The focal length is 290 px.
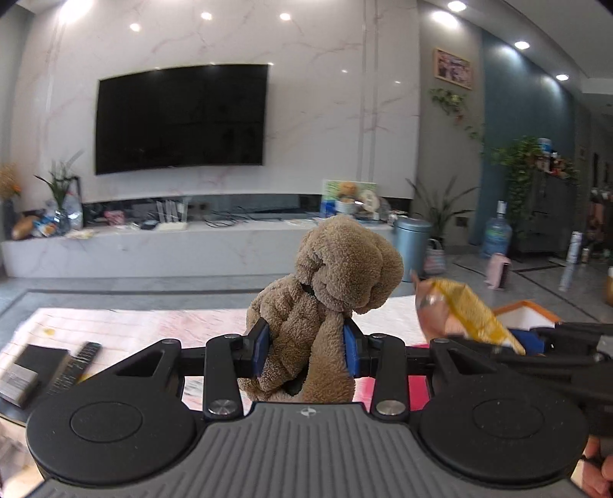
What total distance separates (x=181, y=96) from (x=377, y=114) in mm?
1341

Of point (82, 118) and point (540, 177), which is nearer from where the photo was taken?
point (82, 118)

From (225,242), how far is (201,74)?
1.084 m

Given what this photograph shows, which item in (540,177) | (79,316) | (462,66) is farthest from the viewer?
(540,177)

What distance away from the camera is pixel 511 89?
191.6 cm

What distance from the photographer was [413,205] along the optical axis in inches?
83.92

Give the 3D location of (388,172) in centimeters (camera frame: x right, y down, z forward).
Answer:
(59.7, -62.8, 200.2)

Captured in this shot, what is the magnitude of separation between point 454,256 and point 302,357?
2543mm

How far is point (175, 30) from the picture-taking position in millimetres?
1332

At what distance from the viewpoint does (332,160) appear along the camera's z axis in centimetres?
189.2

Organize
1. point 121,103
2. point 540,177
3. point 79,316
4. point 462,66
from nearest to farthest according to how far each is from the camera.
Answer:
point 79,316 → point 121,103 → point 462,66 → point 540,177

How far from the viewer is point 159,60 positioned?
54.63 inches

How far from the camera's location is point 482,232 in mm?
2374

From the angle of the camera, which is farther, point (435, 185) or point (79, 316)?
point (435, 185)

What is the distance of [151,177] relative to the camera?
1.655m

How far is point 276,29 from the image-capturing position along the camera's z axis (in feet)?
4.874

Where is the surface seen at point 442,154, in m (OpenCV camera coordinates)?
(1.094, -0.829, 2.041)

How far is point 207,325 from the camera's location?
54.5 centimetres

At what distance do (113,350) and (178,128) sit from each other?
151.8 centimetres

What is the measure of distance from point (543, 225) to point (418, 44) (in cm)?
210.4

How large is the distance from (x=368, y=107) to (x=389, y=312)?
1.688 m

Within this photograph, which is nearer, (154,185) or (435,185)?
(154,185)

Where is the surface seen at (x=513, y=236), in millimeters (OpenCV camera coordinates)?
(2050, -199, 2317)
